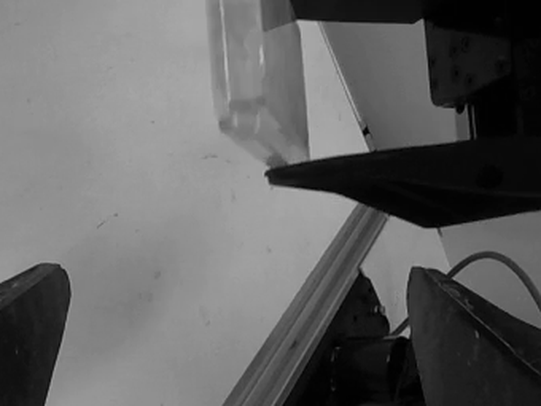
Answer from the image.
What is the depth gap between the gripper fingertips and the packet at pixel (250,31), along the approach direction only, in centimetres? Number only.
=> 7
